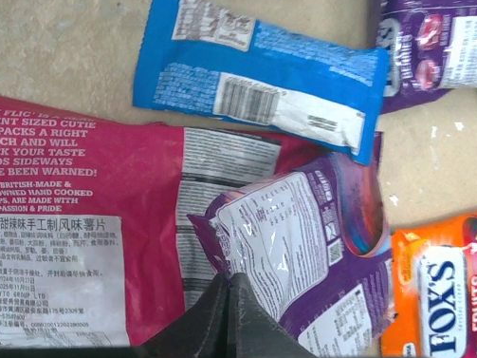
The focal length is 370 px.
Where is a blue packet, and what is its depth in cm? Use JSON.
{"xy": [211, 62], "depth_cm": 18.6}
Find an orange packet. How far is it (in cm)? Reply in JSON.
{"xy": [470, 271], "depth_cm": 26.1}
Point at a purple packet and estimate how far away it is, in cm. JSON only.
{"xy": [458, 38], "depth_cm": 20.5}
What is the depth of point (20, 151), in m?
0.163
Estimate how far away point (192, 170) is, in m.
0.188
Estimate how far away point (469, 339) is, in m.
0.276
